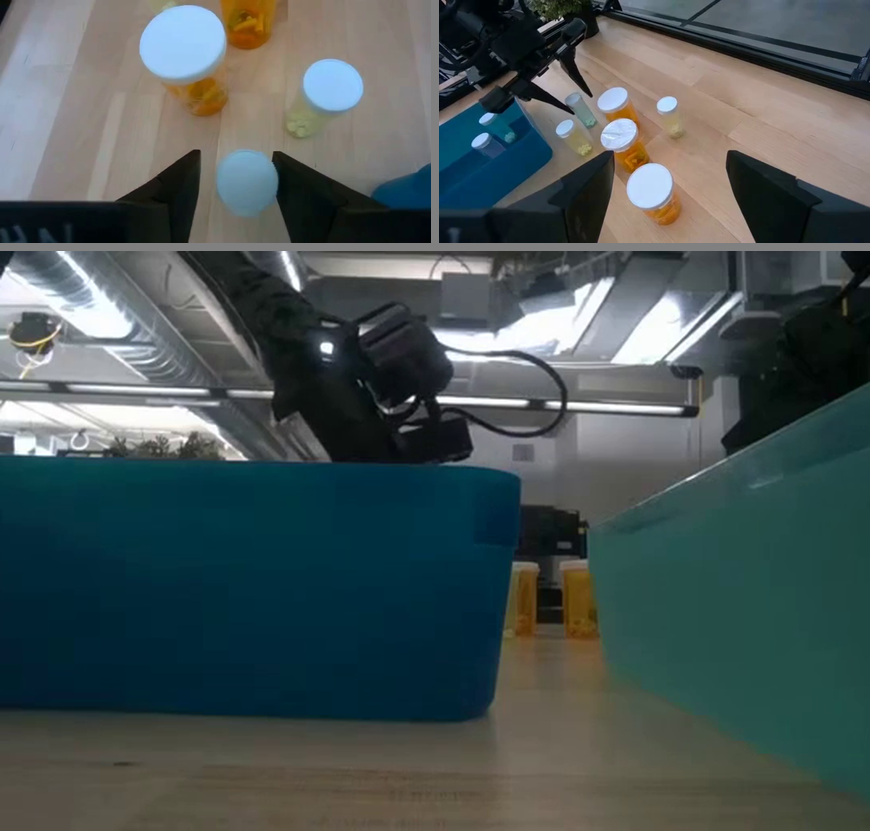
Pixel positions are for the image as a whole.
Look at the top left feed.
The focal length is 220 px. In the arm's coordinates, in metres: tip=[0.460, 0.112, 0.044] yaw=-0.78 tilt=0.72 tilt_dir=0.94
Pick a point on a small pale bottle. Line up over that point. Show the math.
Small pale bottle: pixel (247, 182)
Where the gripper would land: (237, 161)
Error right in the picture ≈ 0.005 m
Error up in the picture ≈ -0.012 m
Picture right, in the arm's axes = (cos(yaw), sin(yaw)) = (cos(-0.78), sin(-0.78)) = (0.711, -0.703)
Picture up, in the arm's axes = (-sin(yaw), cos(yaw)) = (0.703, 0.711)
Move = error right × picture right + error up × picture up = 0.005 × (0.711, -0.703) + (-0.012) × (0.703, 0.711) = (-0.005, -0.012) m
Target = tip + move = (0.460, 0.112) + (-0.005, -0.012) = (0.455, 0.100) m
Distance to move = √((-0.005)² + (-0.012)²) = 0.013 m
Lined up before the move (within 0.02 m)? 0.013 < 0.02, so yes
